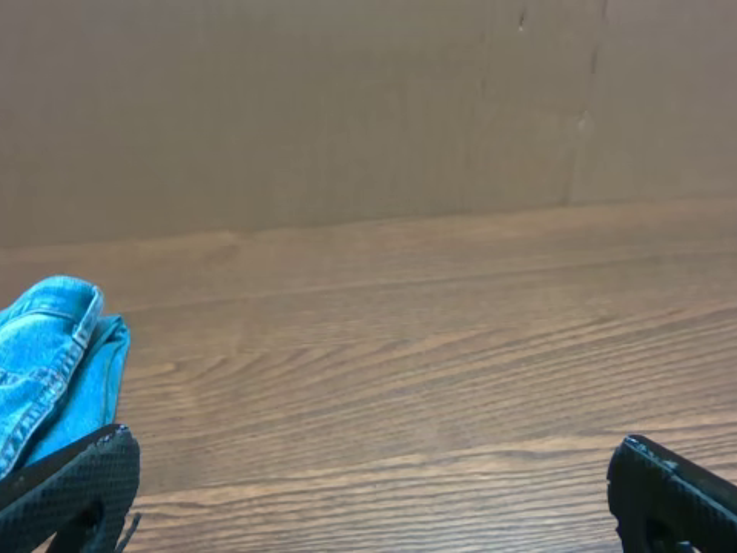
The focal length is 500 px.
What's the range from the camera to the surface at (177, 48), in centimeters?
50.1cm
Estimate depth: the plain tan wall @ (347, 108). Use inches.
21.9in
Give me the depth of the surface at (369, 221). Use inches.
24.9in
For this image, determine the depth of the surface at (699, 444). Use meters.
0.310m
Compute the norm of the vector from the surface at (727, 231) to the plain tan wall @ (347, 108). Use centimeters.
47.7cm
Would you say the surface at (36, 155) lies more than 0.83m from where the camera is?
no
